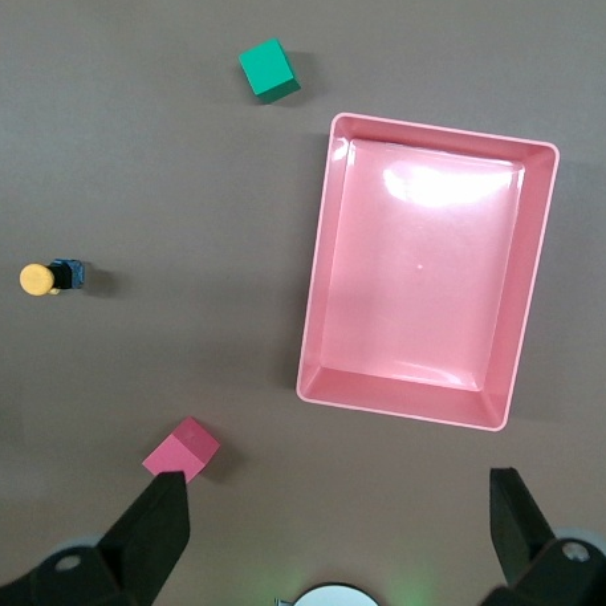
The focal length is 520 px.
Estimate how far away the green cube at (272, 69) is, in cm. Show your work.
Physical span: about 4.8 cm
Endpoints: (249, 81), (288, 62)
Apparent span = sqrt((288 - 249)^2 + (81 - 62)^2) = 43 px
Depth = focal length * physical span / apparent span = 520 * 4.8 / 43 = 58.0 cm
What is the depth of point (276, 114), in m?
0.64
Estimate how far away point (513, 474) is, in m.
0.14
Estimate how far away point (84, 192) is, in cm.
66.3
